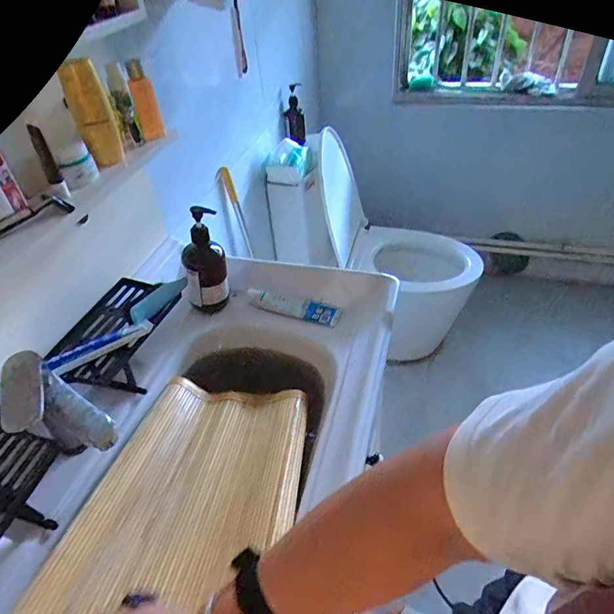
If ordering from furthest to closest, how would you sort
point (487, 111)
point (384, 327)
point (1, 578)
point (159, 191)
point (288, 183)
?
point (487, 111) > point (288, 183) > point (159, 191) > point (384, 327) > point (1, 578)

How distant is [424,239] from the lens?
1756mm

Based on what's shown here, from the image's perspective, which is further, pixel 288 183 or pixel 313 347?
pixel 288 183

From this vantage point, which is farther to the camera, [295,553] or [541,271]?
[541,271]

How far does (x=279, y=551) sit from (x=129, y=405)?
42.3cm

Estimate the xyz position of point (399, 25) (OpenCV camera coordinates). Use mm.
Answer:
(422, -1289, 2059)

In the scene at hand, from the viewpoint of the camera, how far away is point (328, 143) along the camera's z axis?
4.988ft

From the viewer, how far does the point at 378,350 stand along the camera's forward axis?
0.71 metres

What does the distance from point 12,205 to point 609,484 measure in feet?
1.96

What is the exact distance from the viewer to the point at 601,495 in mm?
183

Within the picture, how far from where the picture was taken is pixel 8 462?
20.07 inches

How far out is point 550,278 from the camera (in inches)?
84.24

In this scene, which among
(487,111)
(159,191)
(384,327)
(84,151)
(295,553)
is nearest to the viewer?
(295,553)

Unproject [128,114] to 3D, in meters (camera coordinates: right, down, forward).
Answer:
(-0.272, -0.294, 0.687)

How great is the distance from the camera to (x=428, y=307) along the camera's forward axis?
1.55 meters

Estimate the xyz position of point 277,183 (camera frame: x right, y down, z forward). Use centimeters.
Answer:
(-9.1, -37.7, 137.3)

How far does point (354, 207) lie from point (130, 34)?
1.23 metres

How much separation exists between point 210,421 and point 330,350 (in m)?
0.22

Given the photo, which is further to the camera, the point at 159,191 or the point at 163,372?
the point at 159,191

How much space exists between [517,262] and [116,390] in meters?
1.88

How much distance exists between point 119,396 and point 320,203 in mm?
991

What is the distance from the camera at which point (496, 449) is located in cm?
24.1

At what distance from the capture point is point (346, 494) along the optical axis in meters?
0.34
